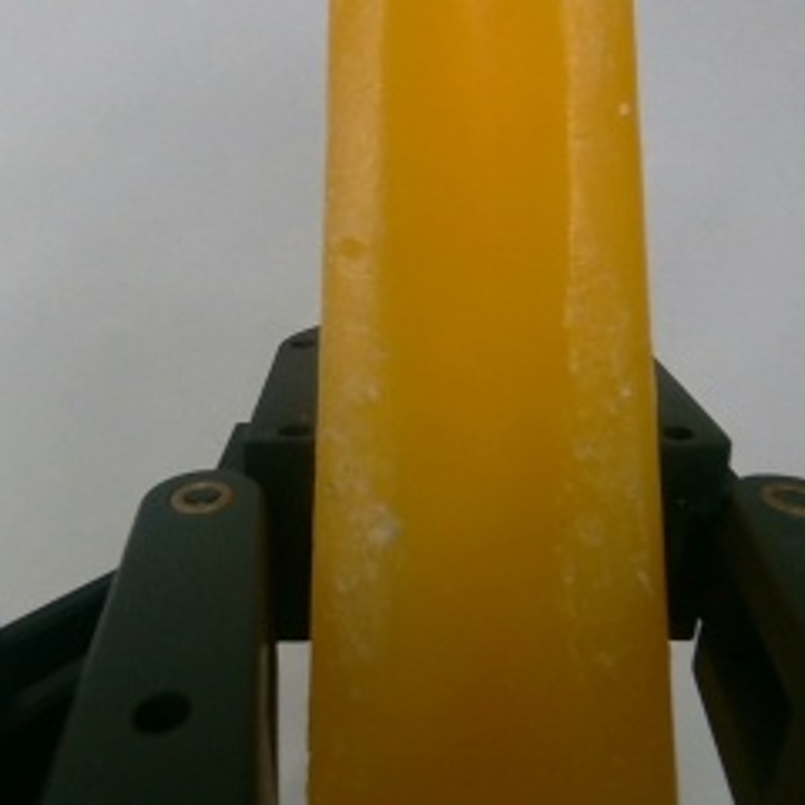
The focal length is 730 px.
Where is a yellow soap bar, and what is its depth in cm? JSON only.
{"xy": [491, 675], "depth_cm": 6.8}
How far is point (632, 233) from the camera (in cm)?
7.8
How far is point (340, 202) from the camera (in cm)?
8.0
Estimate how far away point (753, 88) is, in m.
0.208
